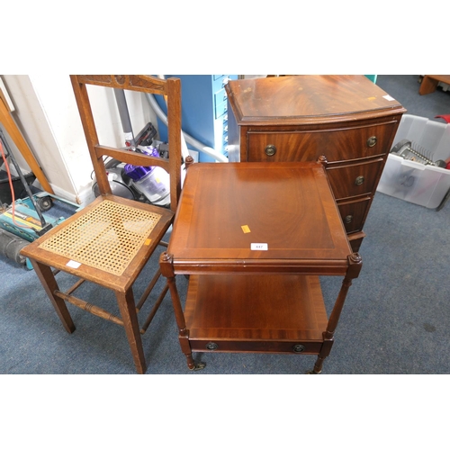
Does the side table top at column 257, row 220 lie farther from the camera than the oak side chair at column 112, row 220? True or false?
false

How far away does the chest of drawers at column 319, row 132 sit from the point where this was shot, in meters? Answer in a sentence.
From the viewpoint of this photo, the chest of drawers at column 319, row 132 is 1.378 m away.

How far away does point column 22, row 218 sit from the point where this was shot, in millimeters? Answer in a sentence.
Point column 22, row 218 appears at a camera distance of 1887 mm.

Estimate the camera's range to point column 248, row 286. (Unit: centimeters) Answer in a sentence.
Along the camera's viewing axis, point column 248, row 286 is 147.6 cm out.

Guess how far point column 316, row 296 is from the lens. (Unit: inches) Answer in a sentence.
The distance between the lens and point column 316, row 296 is 56.9 in.

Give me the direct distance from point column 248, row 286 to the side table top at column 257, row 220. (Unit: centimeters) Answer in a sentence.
Measured in 3D, the distance from point column 248, row 286 to the side table top at column 257, row 220 is 36.1 cm.

